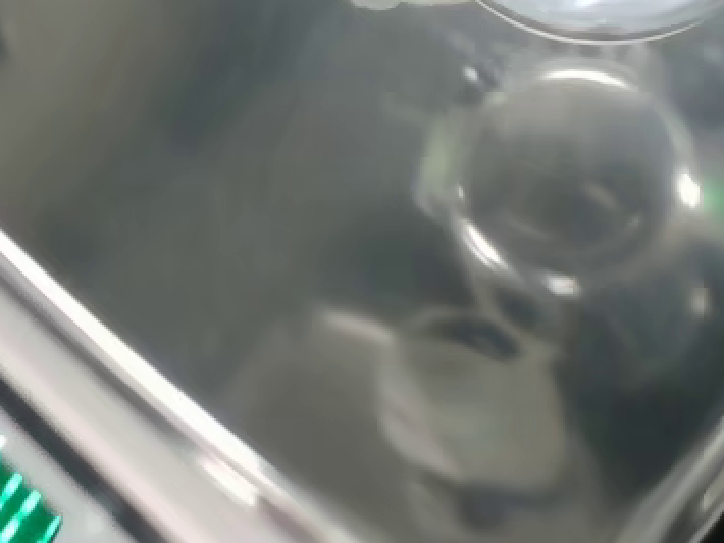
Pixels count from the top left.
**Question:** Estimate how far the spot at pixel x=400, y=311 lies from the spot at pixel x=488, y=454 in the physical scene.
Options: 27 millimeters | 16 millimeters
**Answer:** 27 millimeters

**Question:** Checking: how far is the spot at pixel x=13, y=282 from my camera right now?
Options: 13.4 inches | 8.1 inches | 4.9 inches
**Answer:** 8.1 inches

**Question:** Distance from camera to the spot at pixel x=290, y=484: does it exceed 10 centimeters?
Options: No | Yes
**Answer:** Yes

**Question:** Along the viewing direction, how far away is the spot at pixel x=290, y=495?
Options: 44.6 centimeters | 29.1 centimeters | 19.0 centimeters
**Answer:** 19.0 centimeters

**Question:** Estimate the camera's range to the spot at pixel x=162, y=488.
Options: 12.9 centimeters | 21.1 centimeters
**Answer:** 21.1 centimeters

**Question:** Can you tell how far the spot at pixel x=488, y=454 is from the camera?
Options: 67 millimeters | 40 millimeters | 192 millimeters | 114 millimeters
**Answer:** 192 millimeters

